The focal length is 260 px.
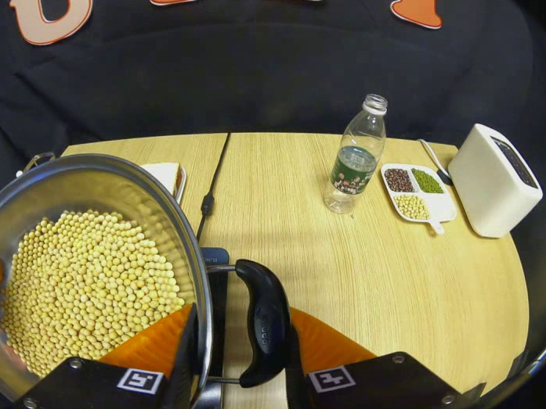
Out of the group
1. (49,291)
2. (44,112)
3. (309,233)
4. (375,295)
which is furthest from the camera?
(44,112)

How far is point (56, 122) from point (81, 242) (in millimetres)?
760

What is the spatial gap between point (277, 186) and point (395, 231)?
24.1cm

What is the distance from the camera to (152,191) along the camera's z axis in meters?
0.148

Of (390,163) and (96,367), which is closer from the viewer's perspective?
(96,367)

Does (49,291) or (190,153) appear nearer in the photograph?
(49,291)

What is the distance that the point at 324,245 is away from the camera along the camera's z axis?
0.405 metres

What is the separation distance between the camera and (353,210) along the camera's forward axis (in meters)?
0.456

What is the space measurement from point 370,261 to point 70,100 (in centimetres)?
88.1

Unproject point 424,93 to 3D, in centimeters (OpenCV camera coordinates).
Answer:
(45.0, -35.8, 58.0)

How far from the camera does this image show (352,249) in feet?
1.314

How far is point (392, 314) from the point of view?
1.055ft

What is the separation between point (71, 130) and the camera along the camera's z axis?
621 mm

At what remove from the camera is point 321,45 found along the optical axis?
489 millimetres

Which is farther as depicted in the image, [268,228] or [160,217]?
[268,228]

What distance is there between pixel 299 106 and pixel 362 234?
409 mm

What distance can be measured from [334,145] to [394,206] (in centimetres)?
23.1

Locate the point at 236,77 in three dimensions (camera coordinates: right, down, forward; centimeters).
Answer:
(-7.3, -35.0, 54.9)

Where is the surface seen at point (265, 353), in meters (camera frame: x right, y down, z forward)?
(0.000, 0.079, 0.103)

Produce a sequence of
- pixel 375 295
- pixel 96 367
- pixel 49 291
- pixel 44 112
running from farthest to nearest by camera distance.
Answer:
pixel 44 112, pixel 375 295, pixel 49 291, pixel 96 367

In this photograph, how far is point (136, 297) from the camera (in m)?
0.159

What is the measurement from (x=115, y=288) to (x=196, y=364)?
10.9 cm

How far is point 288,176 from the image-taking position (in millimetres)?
513
